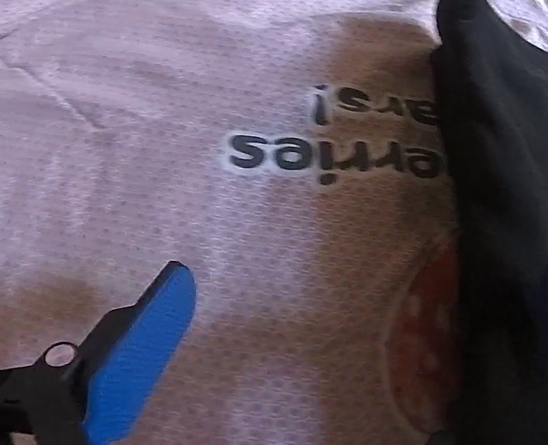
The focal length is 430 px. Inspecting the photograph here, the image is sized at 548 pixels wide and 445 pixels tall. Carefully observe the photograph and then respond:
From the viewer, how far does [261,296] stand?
0.15 m

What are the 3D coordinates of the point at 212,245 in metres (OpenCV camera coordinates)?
(-0.023, 0.009, 0.160)

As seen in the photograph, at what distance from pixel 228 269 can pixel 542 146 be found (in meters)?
0.14

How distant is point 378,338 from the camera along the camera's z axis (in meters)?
0.14

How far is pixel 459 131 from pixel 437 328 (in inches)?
3.03

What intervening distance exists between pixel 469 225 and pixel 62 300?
0.494ft

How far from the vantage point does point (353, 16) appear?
21.6 centimetres

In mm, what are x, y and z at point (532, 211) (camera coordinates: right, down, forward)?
(87, -1, 127)

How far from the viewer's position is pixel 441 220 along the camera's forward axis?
16.6cm

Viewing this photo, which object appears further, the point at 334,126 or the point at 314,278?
the point at 334,126

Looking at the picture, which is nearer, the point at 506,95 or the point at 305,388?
the point at 305,388

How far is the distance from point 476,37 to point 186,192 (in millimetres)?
146

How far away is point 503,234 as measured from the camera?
12.7 cm

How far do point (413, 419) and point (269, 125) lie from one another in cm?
13.2

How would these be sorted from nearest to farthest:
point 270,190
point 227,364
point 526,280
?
point 526,280 < point 227,364 < point 270,190

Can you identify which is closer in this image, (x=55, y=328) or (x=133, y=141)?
(x=55, y=328)

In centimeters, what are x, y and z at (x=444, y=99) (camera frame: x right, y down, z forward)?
(7.4, -5.3, 17.0)

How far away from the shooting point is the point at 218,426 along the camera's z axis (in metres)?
0.13

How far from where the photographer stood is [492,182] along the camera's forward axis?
0.14 m

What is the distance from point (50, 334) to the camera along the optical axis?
142mm

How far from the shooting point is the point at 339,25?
21.3cm

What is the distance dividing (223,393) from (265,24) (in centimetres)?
17.9

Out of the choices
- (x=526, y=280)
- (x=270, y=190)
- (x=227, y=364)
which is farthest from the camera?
(x=270, y=190)
